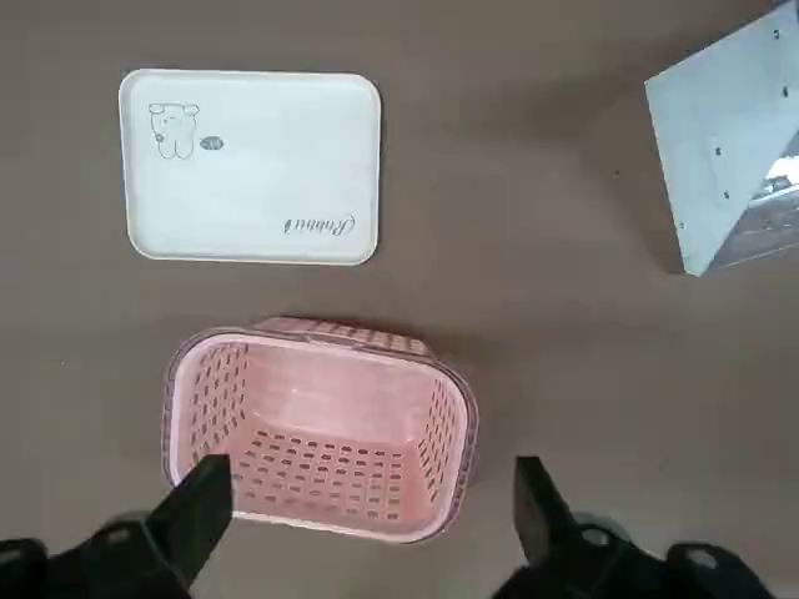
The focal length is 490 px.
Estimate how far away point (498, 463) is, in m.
0.654
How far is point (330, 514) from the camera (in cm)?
50.9
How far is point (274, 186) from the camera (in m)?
0.589
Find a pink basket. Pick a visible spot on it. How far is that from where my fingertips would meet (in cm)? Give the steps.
Where the fingertips would meet: at (376, 463), depth: about 15.6 cm
Pink basket: at (326, 431), depth: about 64.0 cm
Forward = object depth - fingertip depth = 64.0 - 15.6 = 48.4 cm
Right of the fingertips: about -9.1 cm
Down from the fingertips: about 11.4 cm
Total distance = sqrt(forward^2 + right^2 + down^2) = sqrt(48.4^2 + (-9.1)^2 + 11.4^2) = 50.6 cm
